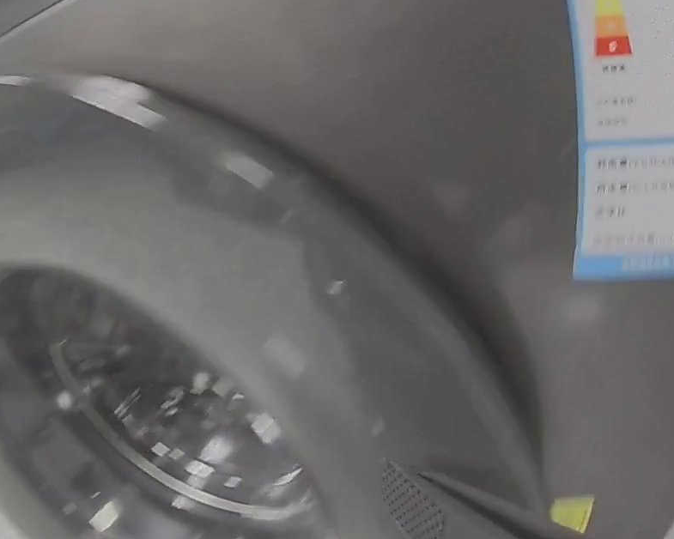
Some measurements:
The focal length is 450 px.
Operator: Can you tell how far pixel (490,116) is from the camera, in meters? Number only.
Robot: 0.119
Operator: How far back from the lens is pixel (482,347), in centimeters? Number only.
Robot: 15.3
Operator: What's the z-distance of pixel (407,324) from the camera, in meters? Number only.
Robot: 0.158
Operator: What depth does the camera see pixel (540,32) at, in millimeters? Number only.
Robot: 107
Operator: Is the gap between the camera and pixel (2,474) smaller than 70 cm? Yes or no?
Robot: Yes.
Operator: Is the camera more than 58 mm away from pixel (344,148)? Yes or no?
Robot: Yes.
